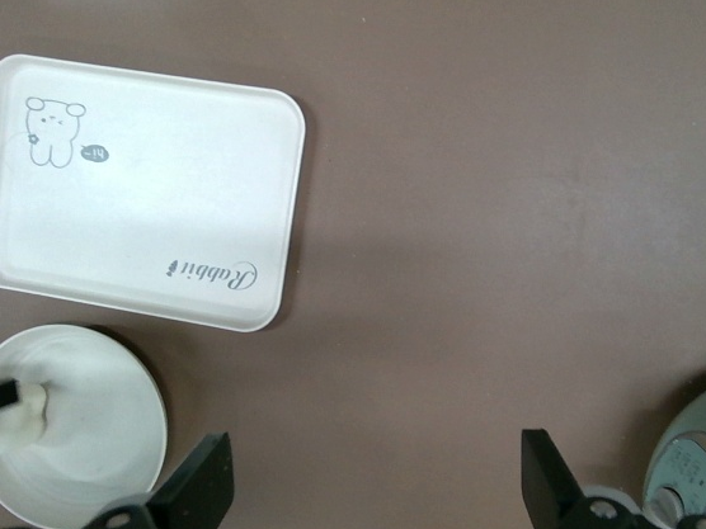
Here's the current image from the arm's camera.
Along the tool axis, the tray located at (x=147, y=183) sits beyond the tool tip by 30.9 centimetres.
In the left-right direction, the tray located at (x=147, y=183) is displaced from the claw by 23.1 centimetres left.
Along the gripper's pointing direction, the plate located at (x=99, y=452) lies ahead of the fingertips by 29.6 centimetres.
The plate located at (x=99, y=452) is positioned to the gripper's left.
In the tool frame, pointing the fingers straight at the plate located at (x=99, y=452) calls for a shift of 28.8 centimetres left and 16.2 centimetres down.
